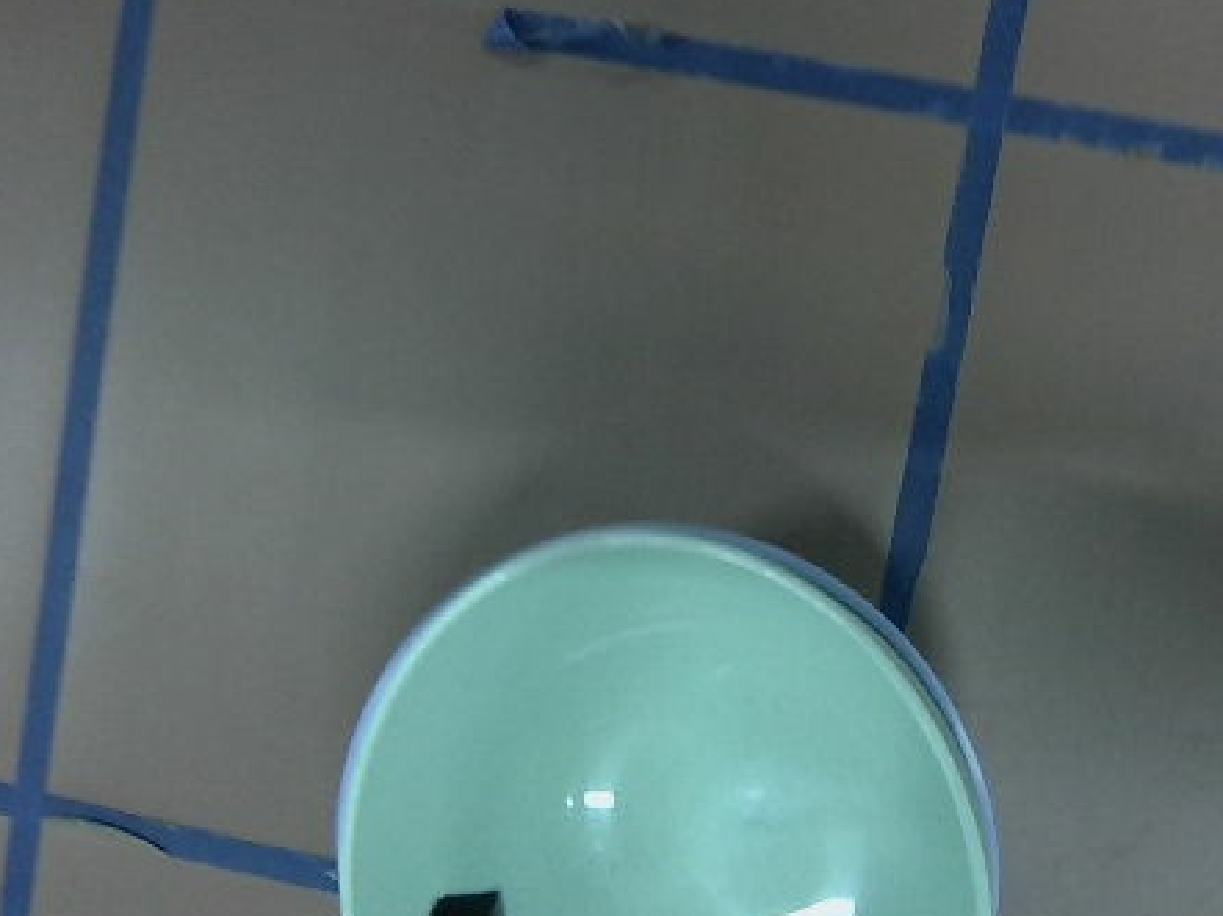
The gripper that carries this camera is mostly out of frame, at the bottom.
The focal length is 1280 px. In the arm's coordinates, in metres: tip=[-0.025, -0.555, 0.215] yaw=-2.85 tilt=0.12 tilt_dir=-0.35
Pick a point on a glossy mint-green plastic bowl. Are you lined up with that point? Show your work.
Glossy mint-green plastic bowl: pixel (646, 737)
Spot straight below the gripper: (905, 651)
Gap right in the picture ≈ -0.071 m
Gap up in the picture ≈ -0.026 m
Picture right, in the arm's axes = (cos(yaw), sin(yaw)) = (cos(-2.85), sin(-2.85)) = (-0.958, -0.287)
Picture up, in the arm's axes = (-sin(yaw), cos(yaw)) = (0.287, -0.958)
Move = gap right · picture right + gap up · picture up = -0.071 · (-0.958, -0.287) + (-0.026) · (0.287, -0.958) = (0.061, 0.045) m
Goal = tip + move = (-0.025, -0.555) + (0.061, 0.045) = (0.036, -0.510) m
Length of the move = √(0.061² + 0.045²) = 0.076 m
Lined up (within 0.02 m)? 0.076 ≥ 0.02, so no
